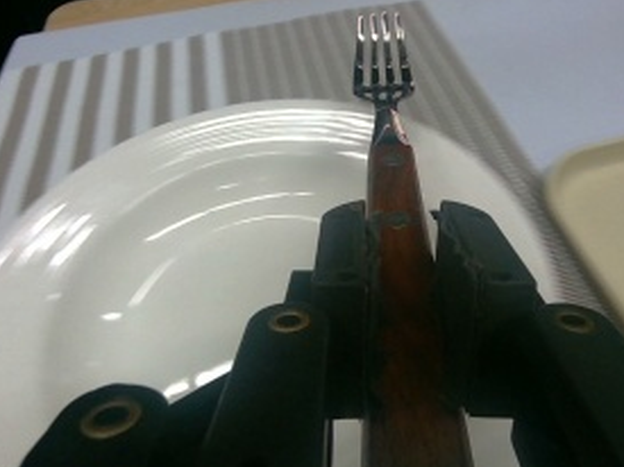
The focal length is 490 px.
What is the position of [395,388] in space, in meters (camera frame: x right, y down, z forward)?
(0.014, 0.025, 0.078)

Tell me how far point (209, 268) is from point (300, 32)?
208 mm

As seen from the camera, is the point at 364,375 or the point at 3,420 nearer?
the point at 364,375

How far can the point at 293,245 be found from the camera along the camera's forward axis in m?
0.221

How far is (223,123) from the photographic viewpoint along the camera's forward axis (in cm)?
24.1

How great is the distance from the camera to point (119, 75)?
340mm

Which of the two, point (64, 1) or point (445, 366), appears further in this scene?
point (64, 1)

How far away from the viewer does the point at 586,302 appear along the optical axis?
0.192 meters

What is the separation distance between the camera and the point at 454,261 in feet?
0.275

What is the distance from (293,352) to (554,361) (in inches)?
1.34

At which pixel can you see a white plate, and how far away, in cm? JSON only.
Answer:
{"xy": [135, 252], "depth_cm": 22.1}

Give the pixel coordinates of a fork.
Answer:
[382,128]

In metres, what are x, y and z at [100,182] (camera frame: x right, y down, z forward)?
(-0.092, -0.023, 0.226)

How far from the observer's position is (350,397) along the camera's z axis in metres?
0.080

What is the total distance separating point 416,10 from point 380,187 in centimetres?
26.7

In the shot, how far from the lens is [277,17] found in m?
0.367

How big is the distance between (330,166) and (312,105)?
34mm

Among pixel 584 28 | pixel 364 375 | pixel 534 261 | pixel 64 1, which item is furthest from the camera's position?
pixel 64 1

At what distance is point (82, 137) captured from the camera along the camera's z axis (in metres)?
0.303
